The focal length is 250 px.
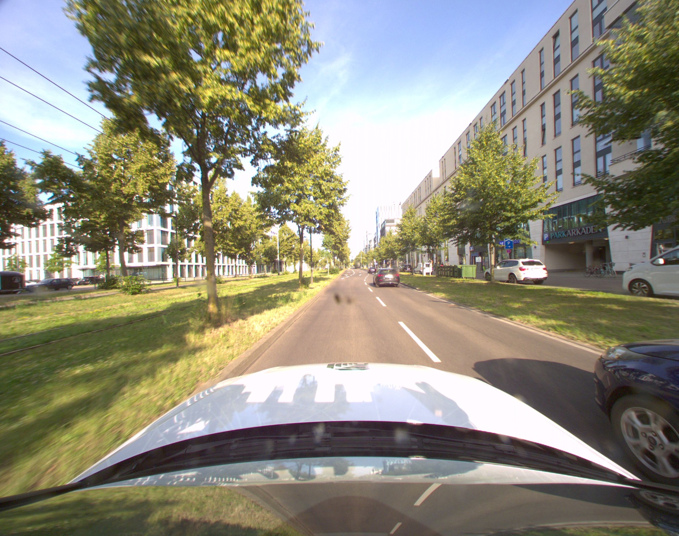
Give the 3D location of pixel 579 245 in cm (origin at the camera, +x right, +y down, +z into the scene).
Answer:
(2708, -235, 2920)

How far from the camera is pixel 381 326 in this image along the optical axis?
652 cm

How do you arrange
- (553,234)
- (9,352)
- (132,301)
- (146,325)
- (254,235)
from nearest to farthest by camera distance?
(9,352)
(146,325)
(132,301)
(553,234)
(254,235)

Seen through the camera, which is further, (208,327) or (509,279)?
(509,279)

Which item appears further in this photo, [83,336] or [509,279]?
[509,279]

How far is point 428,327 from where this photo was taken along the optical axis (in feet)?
20.9

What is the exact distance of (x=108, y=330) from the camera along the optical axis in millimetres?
6249

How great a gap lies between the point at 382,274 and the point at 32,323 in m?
15.9

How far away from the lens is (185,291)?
17978 mm

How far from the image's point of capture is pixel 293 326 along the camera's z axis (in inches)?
257

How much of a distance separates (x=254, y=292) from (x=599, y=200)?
1561cm

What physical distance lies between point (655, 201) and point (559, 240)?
25105mm

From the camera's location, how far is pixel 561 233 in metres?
26.1

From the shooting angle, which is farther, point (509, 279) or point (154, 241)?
point (154, 241)

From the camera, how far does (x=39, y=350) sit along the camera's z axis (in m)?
4.71

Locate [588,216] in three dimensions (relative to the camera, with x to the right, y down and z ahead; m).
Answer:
(7.87, -1.58, 8.17)

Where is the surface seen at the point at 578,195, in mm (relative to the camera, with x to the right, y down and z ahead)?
(22122, -6581, 23961)

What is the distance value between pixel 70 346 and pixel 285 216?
1072 centimetres

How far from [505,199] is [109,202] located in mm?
21949

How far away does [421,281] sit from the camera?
70.3 ft

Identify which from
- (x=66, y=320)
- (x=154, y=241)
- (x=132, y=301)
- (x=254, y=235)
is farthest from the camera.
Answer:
(x=154, y=241)

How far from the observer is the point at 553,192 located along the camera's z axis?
533 inches

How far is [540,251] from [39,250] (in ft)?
320
